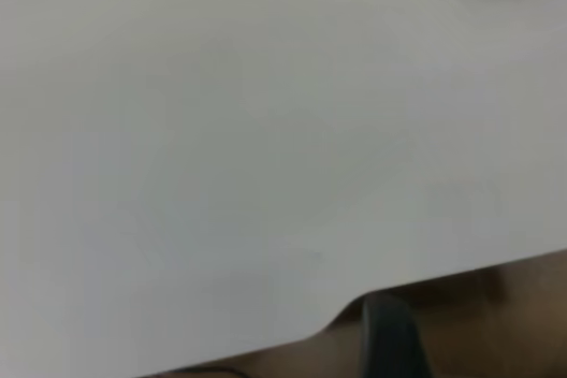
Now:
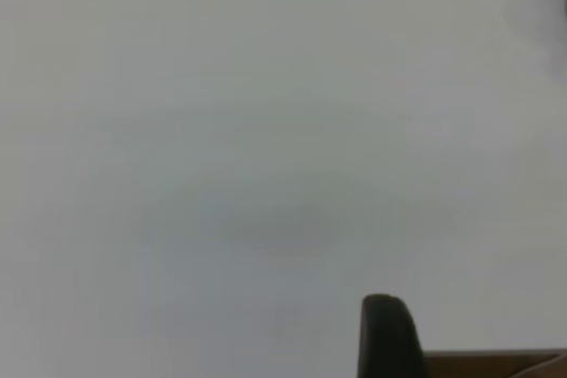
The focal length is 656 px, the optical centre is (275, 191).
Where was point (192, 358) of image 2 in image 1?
[167, 339]
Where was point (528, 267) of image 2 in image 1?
[453, 196]
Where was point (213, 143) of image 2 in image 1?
[140, 129]
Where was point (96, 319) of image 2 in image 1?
[70, 323]
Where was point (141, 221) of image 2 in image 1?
[89, 222]
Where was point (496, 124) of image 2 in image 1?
[409, 57]
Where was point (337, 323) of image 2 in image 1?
[291, 282]
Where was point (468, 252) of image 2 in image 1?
[398, 192]
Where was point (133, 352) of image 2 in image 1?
[112, 346]
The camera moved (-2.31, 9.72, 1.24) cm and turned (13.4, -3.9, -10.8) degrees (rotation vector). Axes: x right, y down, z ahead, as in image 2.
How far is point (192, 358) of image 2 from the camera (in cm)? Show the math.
Match in image 1: (167, 339)
Lens distortion: small
Corrected for the turn = (167, 339) rotated by (-13.4, 3.9, 10.8) degrees = (163, 488)
Disparity in y = 488 - 358 = 130 px
Pixels from centre = 488 - 191 = 297 px
Depth = (focal length · move down - pixels from centre · move ahead) / disparity = (656 · 9.72 - 297 · 1.24) / 130 = (6376.32 - 368.28) / 130 = 6008.04 / 130 = 46.2 cm
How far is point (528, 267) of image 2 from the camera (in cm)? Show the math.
Match in image 1: (453, 196)
Lens distortion: small
Corrected for the turn = (453, 196) rotated by (-13.4, 3.9, 10.8) degrees = (490, 394)
Disparity in y = 394 - 267 = 127 px
Pixels from centre = 394 - 191 = 203 px
Depth = (focal length · move down - pixels from centre · move ahead) / disparity = (656 · 9.72 - 203 · 1.24) / 127 = (6376.32 - 251.72) / 127 = 6124.6 / 127 = 48.2 cm
